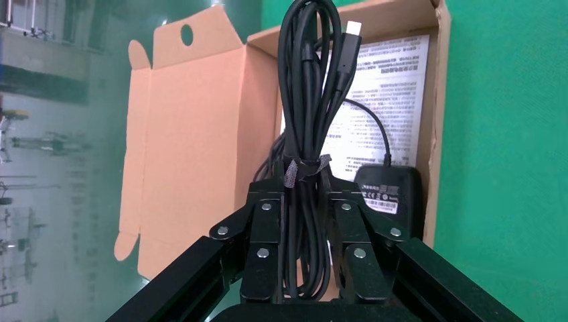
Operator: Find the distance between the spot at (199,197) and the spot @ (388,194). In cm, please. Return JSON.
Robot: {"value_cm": 19.0}
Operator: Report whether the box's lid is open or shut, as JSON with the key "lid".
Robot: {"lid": "open"}
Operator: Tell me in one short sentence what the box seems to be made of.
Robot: The box seems to be made of brown cardboard.
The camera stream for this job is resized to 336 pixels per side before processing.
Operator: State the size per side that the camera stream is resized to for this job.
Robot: 336 pixels per side
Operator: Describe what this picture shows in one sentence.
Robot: A black gripper holds a bundled black cable above an open box containing a printed white sheet and a black device with a cord, on a green surface.
